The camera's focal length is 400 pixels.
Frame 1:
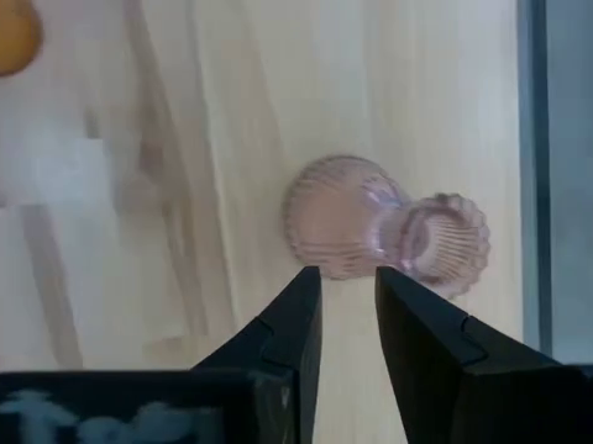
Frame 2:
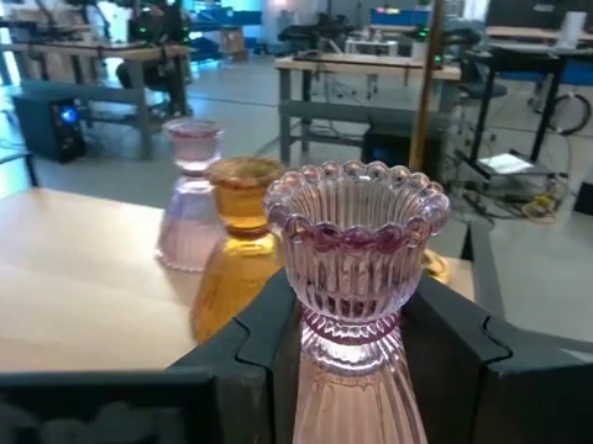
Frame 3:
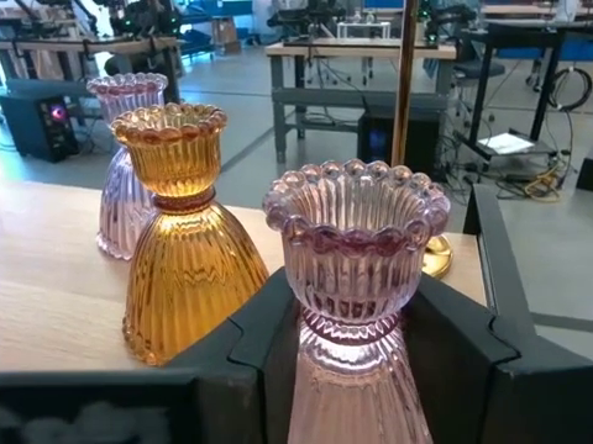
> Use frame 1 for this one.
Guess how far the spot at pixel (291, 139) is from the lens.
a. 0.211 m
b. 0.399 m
a.
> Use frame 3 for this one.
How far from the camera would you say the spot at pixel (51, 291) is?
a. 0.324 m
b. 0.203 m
b.
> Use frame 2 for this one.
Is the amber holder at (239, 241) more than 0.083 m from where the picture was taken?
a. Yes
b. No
a.
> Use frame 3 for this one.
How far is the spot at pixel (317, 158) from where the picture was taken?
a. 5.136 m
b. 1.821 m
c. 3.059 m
c.
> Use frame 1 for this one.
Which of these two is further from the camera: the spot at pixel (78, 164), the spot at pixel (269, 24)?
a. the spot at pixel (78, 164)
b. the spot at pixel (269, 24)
a.
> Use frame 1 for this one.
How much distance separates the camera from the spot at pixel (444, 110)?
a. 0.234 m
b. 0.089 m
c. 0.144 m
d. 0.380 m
a.
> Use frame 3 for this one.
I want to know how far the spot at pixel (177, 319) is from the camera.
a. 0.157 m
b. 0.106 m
a.
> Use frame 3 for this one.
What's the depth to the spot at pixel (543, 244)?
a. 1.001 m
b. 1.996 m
b.
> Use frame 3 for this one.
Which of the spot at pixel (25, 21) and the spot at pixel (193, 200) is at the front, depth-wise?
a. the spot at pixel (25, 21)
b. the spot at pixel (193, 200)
b.
